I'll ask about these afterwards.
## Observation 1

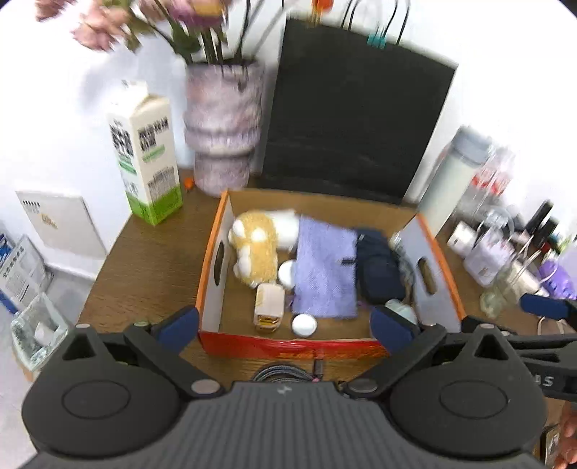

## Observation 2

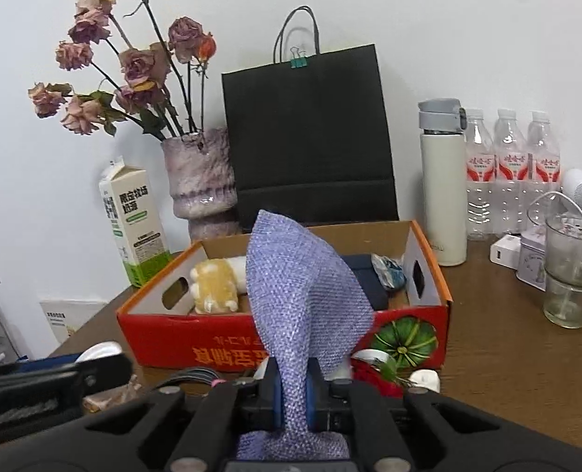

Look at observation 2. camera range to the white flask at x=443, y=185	17.3 in.
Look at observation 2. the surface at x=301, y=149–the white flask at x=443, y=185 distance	8.5 in.
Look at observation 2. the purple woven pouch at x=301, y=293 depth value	5.6 in.
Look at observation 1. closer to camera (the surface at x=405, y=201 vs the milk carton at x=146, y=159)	The milk carton at x=146, y=159.
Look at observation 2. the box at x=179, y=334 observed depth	12.4 in.
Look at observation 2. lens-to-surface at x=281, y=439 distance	3.8 in.
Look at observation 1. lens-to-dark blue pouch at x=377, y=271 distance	14.9 in.
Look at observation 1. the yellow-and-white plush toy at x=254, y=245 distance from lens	13.7 in.
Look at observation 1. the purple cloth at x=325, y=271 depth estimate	14.7 in.
